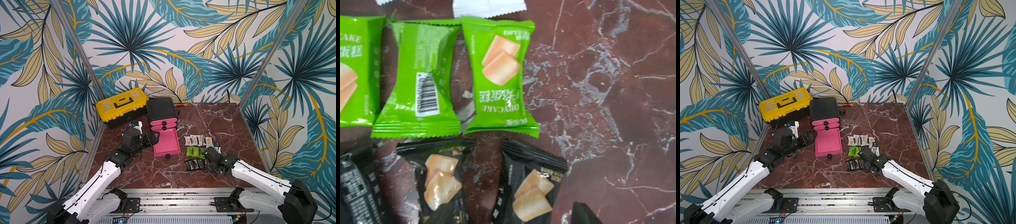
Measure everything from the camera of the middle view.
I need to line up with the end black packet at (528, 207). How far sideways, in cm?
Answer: 1.1 centimeters to the right.
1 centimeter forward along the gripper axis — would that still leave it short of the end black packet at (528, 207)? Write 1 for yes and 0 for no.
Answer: 1
